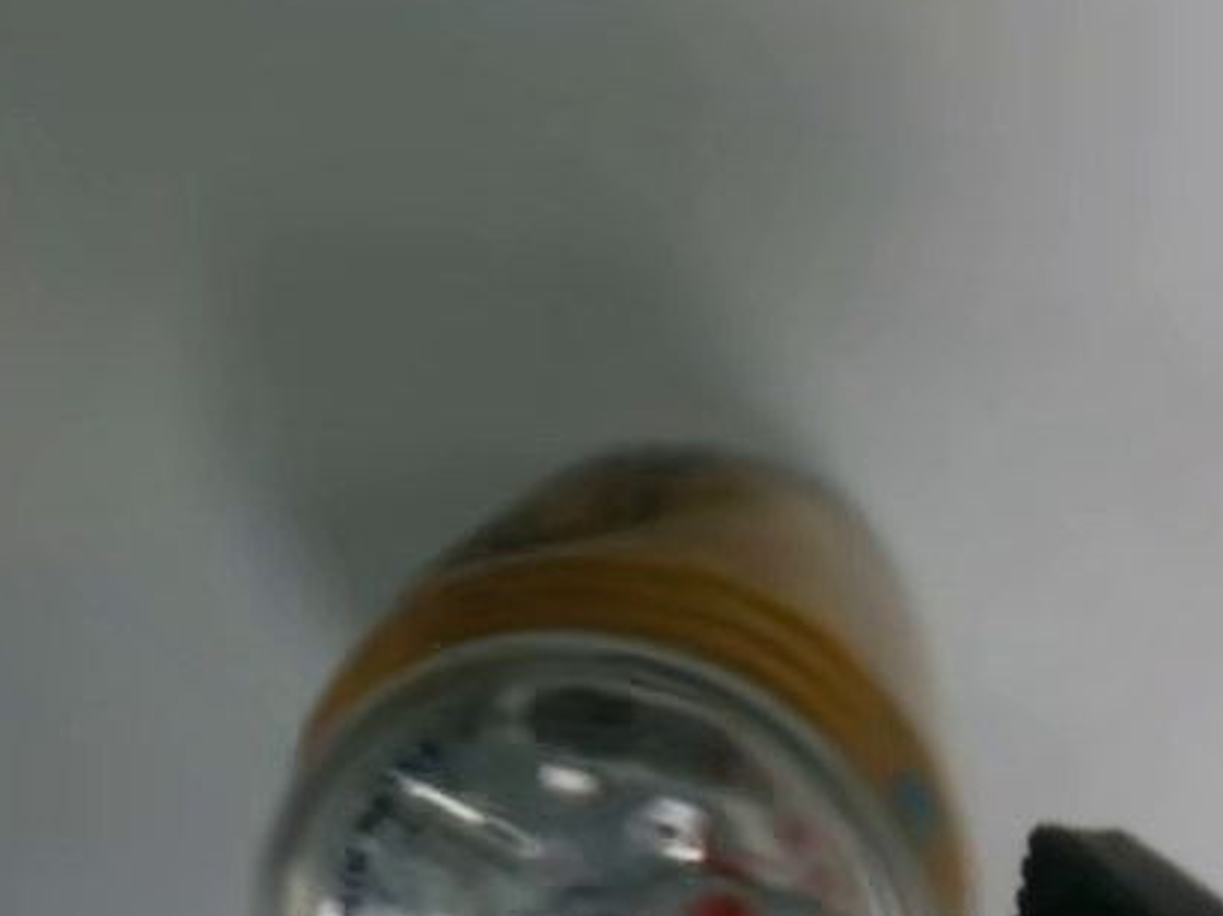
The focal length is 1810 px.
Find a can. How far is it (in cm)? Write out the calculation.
Pixel: (614, 884)
Endpoints: (275, 834), (956, 834)
Size in pixels = 956 - 275 = 681 px
Real size: about 5.9 cm
Distance from the camera = focal length * real size / size in pixels = 1810 * 5.9 / 681 = 15.7 cm
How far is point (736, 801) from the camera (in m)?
0.149
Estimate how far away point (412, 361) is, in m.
0.232
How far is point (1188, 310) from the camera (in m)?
0.212
